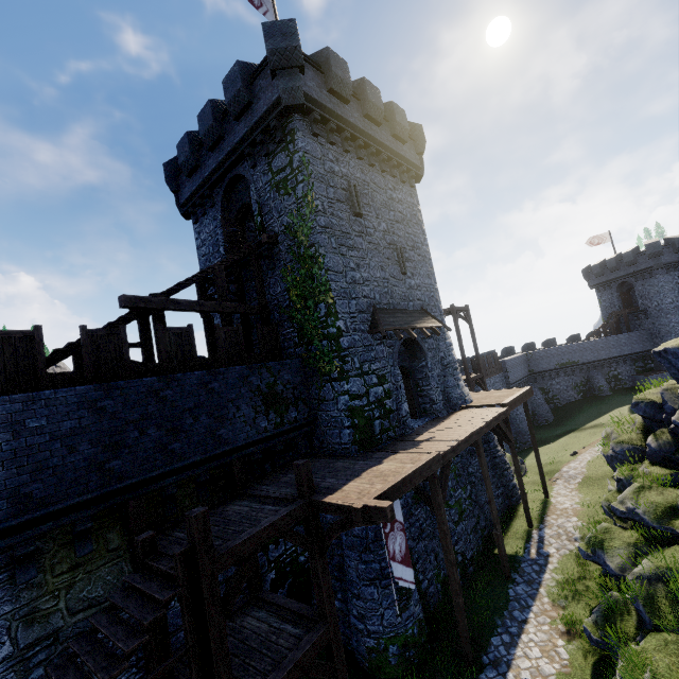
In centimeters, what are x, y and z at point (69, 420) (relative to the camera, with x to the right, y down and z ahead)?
(-621, 187, 781)

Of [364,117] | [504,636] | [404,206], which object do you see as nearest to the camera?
[504,636]

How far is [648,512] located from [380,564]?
8.97m

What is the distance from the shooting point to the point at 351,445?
12797mm

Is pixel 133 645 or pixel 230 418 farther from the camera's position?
pixel 230 418

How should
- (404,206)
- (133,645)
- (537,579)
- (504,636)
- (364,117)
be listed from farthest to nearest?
(404,206), (364,117), (537,579), (504,636), (133,645)

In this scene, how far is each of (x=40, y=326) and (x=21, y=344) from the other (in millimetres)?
575

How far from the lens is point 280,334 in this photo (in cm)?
1520

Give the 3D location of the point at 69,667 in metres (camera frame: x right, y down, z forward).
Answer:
(-4.68, 5.69, 5.89)

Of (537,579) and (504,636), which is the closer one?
(504,636)

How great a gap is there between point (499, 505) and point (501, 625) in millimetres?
7209

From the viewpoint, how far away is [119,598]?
21.9ft

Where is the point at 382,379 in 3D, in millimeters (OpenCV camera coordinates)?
(1829, 1694, 14453)

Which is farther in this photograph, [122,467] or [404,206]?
[404,206]

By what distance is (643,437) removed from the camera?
598 inches

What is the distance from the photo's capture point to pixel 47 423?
295 inches

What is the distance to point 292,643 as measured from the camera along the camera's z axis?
8.30m

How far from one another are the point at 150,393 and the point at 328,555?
336 inches

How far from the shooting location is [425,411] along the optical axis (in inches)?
698

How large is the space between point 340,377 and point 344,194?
321 inches

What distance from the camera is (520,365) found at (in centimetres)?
3959

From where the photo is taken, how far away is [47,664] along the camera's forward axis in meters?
7.11

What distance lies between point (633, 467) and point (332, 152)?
18.3 meters
